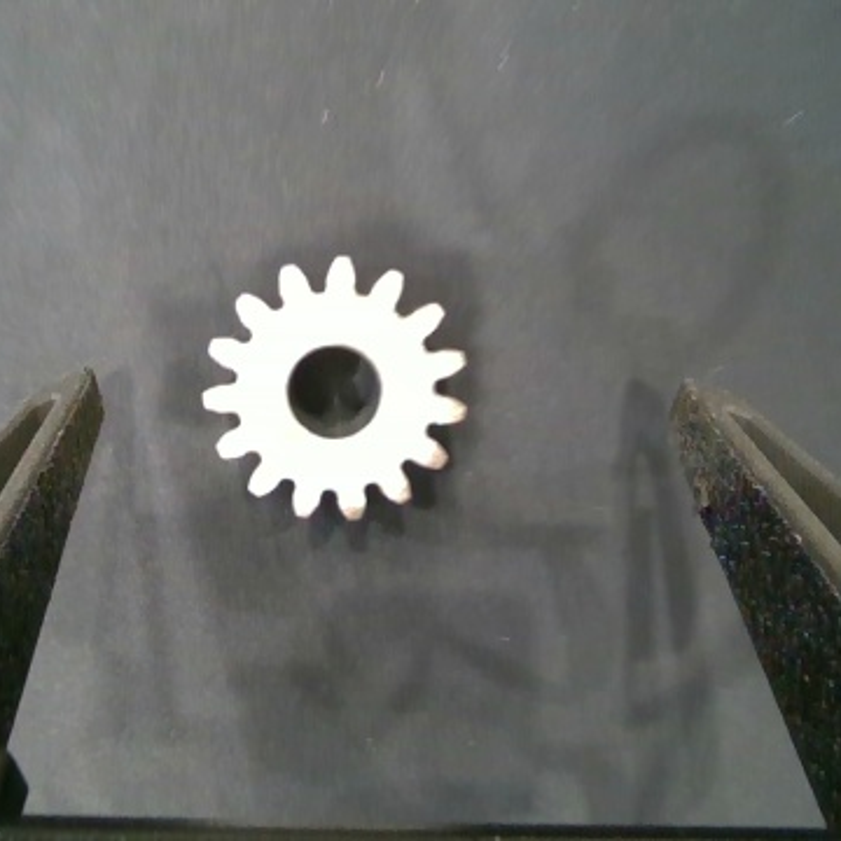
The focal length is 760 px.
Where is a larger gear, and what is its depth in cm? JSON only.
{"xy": [325, 318], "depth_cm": 12.3}
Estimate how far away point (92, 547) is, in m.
0.15
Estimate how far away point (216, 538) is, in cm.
15.3
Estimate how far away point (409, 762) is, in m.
0.16
